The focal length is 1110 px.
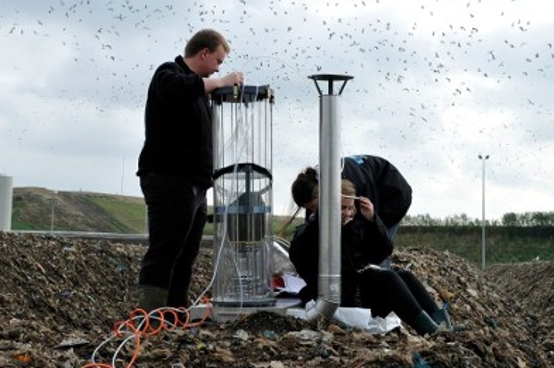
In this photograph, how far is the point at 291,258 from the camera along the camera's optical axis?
7435mm

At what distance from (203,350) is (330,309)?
1.18 metres

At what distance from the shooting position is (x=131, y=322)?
687cm

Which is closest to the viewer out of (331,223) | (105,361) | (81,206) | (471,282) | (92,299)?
(105,361)

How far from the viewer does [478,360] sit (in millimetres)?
6221

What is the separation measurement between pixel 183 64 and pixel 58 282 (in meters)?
5.65

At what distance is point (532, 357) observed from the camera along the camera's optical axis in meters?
9.59

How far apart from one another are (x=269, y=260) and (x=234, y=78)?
4.20ft

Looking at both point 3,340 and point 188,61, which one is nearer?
point 3,340

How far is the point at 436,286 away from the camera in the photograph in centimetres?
1261

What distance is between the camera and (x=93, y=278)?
43.8ft

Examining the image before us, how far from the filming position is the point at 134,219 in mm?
37664

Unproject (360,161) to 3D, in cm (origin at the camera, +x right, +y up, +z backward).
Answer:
(59, 16, -792)

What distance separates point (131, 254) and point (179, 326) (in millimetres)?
7608

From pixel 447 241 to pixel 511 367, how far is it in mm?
42671

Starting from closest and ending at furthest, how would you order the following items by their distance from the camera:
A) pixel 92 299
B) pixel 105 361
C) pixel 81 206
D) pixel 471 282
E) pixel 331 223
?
pixel 105 361, pixel 331 223, pixel 92 299, pixel 471 282, pixel 81 206

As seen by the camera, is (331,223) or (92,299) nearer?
(331,223)

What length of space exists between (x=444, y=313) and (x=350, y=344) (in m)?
1.53

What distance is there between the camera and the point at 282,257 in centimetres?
841

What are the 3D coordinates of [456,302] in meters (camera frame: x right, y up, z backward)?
(1.96, -1.30, -12.27)

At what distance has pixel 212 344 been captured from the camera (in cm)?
627

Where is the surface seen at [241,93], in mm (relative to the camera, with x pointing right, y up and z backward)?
(-236, 605, -7434)

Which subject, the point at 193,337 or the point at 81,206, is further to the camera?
the point at 81,206
